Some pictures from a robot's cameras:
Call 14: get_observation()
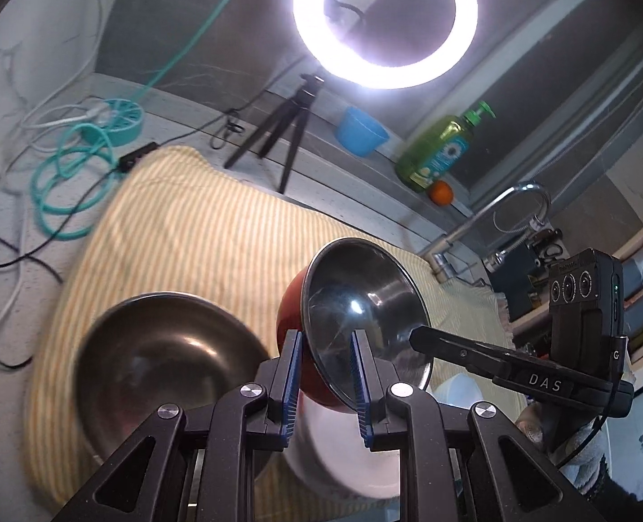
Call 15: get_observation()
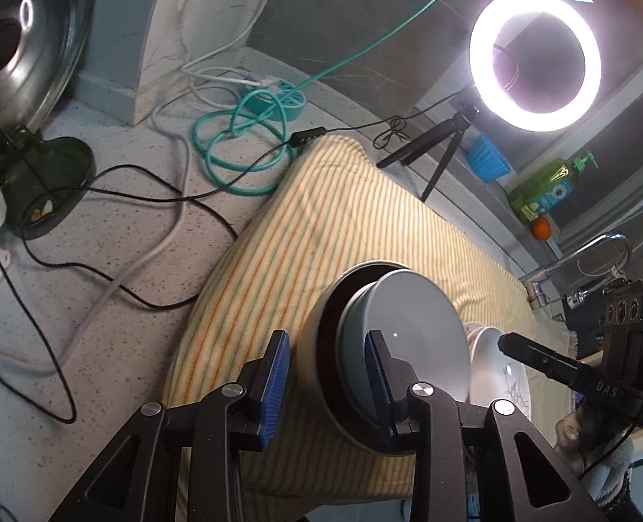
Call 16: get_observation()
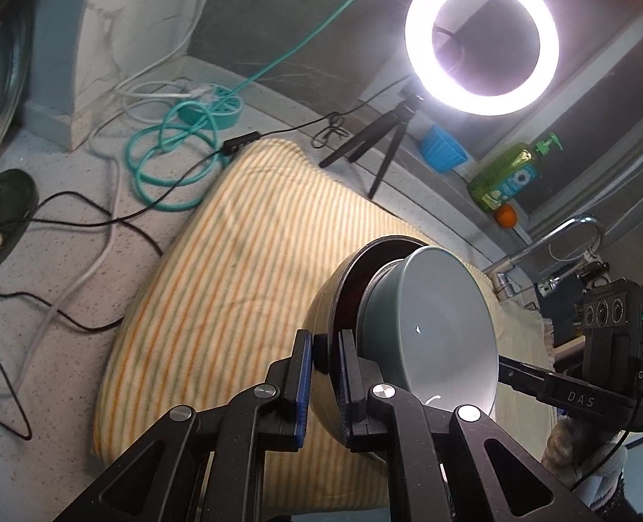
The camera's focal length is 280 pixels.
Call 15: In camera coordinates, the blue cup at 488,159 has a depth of 494 mm.
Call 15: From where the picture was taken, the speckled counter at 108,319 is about 175 mm away.
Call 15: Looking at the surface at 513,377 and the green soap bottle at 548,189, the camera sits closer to the surface at 513,377.
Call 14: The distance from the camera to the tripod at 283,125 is 419 mm.
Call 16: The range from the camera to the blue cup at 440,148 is 505 mm.
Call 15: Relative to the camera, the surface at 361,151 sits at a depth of 425 mm.
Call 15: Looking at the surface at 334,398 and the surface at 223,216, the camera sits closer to the surface at 334,398.
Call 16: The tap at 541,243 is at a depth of 443 mm.
